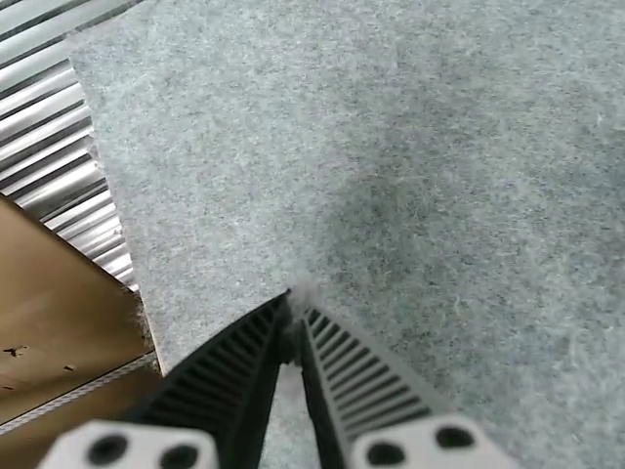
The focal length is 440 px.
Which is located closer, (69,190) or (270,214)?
(270,214)

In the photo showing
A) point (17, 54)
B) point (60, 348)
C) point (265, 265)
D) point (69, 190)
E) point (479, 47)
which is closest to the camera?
point (265, 265)

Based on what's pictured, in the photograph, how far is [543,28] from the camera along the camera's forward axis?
27.9cm

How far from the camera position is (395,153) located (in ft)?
0.864

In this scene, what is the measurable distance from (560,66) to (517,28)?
0.040 meters

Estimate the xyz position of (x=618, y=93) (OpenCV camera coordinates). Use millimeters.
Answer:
(174, -79, 250)

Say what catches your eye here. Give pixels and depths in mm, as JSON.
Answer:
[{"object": "brown board", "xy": [49, 333], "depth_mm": 559}]

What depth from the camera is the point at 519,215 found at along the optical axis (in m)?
0.231

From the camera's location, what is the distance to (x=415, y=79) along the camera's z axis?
0.927 feet

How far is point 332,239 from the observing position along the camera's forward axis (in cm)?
24.8

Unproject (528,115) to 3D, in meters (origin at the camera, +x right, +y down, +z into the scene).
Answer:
(0.124, -0.068, 0.255)

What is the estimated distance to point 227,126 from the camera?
0.982 ft

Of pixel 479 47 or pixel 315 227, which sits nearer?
pixel 315 227

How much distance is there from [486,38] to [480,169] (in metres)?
0.099

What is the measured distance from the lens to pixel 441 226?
0.780 feet

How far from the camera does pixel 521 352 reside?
0.668ft

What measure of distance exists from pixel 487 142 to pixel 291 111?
0.124m

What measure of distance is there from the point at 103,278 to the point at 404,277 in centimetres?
44.6
